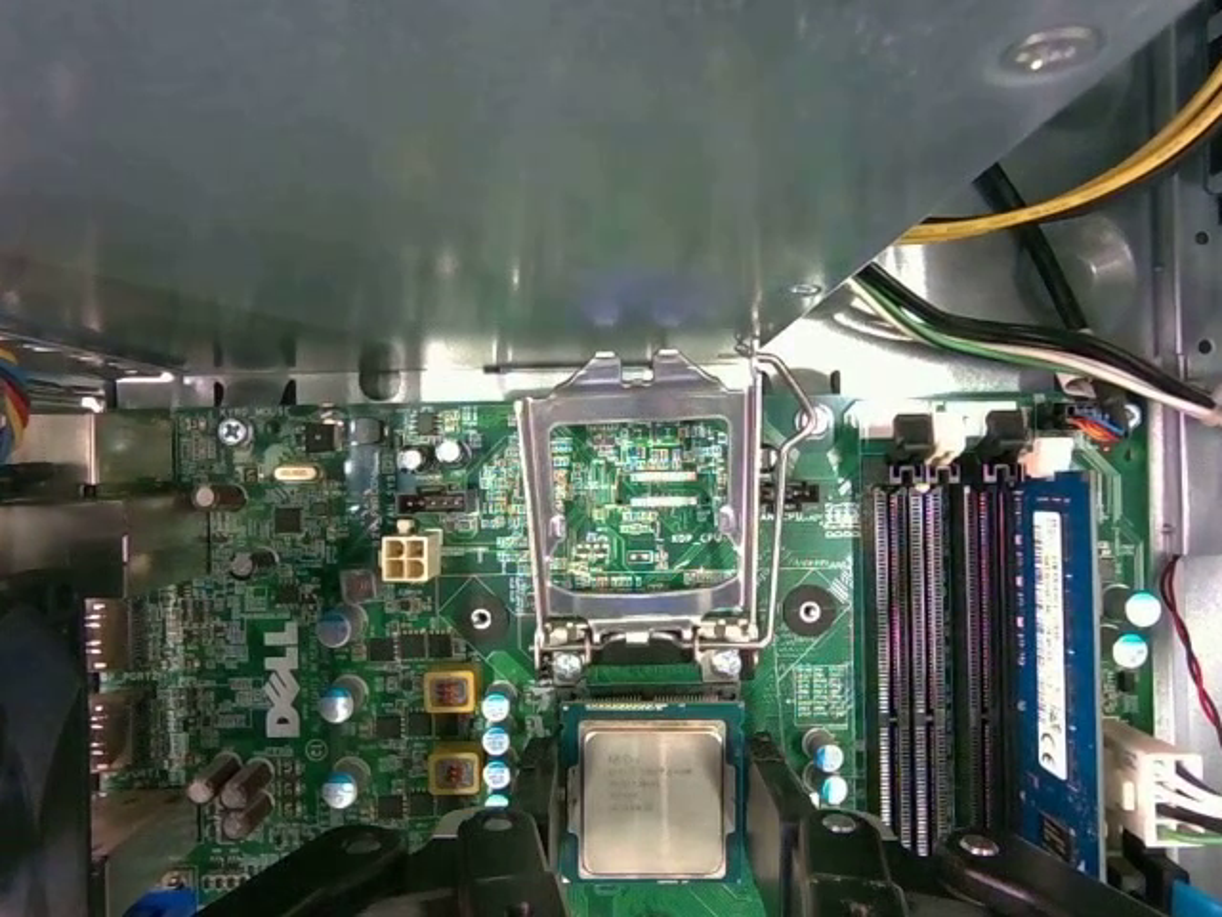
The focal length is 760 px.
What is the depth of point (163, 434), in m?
0.171
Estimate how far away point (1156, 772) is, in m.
0.151
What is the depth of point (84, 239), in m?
0.079
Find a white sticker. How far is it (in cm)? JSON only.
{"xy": [1045, 524], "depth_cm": 15.5}
